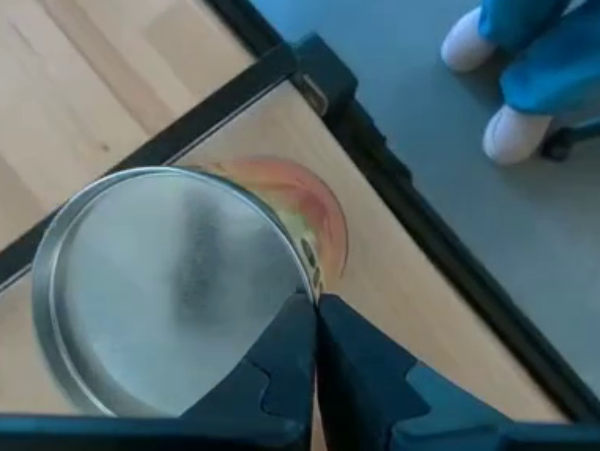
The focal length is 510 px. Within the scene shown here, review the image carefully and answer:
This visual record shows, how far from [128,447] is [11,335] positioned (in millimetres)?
216

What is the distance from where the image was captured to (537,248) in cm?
114.6

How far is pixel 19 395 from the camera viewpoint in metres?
0.213

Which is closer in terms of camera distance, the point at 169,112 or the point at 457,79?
the point at 169,112

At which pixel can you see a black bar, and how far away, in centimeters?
(183, 131), 19.4 centimeters

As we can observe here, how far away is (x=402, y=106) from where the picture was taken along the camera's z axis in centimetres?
117.5

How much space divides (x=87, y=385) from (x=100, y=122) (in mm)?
300

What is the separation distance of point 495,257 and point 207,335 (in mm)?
1115

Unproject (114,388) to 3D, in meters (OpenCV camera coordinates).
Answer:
(-0.045, 0.039, 0.120)

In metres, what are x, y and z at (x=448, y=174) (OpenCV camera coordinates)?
(0.326, -0.113, 1.158)

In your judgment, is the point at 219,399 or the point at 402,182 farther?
the point at 402,182

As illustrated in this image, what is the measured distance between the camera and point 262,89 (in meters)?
0.197

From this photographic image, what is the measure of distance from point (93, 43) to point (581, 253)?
1.104m

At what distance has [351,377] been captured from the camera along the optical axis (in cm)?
7.5

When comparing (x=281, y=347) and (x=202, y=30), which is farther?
(x=202, y=30)

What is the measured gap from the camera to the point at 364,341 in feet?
0.268

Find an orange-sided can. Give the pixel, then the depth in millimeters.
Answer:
(174, 287), 118 millimeters

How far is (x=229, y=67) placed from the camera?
0.382m

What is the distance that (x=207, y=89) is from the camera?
14.98 inches
